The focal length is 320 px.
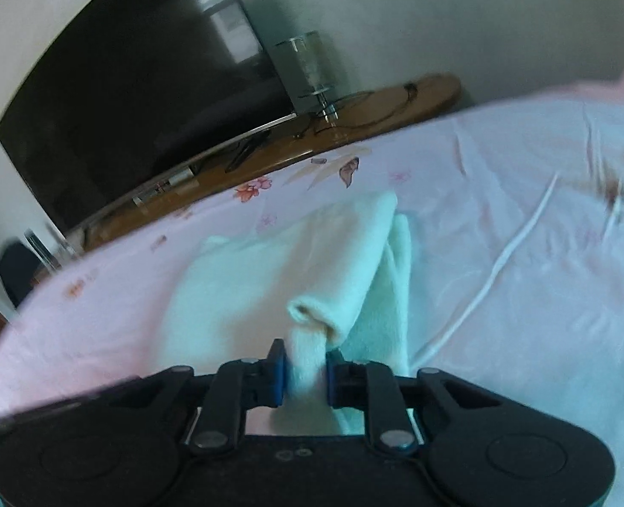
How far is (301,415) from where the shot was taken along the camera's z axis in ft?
0.391

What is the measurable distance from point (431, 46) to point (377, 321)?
109.4 centimetres

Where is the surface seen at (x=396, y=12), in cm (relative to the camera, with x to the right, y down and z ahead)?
(28.4, -81.3, 81.1)

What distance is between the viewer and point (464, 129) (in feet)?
1.188

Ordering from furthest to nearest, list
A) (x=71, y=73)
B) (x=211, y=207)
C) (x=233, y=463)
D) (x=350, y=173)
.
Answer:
(x=71, y=73) → (x=211, y=207) → (x=350, y=173) → (x=233, y=463)

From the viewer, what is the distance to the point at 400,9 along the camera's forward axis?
31.42 inches

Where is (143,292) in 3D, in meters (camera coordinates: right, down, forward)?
(-0.217, 0.047, 0.366)

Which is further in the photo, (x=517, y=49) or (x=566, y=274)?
(x=517, y=49)

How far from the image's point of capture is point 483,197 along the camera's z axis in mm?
253

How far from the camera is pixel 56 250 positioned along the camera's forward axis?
1489mm

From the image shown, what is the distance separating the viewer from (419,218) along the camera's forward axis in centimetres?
26.5

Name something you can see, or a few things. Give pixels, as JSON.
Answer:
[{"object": "rolled cuff", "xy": [313, 317]}, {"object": "white cord", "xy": [499, 263]}, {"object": "garment", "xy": [270, 274]}]

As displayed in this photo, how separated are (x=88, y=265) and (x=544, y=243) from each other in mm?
746

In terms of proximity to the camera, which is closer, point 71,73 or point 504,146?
point 504,146

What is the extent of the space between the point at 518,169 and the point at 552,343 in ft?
0.648

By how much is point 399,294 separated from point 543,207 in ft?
0.521

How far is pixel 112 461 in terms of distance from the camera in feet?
0.133

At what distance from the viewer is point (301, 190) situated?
393mm
